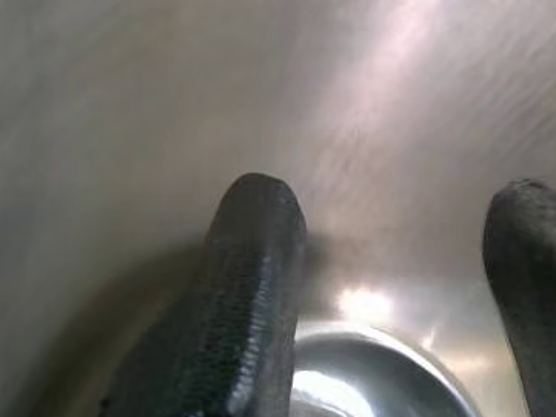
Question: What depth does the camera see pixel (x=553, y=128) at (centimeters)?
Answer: ~17.5 centimeters

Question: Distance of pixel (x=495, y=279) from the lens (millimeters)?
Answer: ~92 millimeters

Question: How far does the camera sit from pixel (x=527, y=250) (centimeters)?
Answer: ~8.0 centimeters

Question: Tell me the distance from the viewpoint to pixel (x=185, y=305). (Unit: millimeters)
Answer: ~69 millimeters

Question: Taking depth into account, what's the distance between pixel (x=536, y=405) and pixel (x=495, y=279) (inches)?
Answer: ~0.8 inches

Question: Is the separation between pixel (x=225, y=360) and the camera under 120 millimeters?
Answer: yes

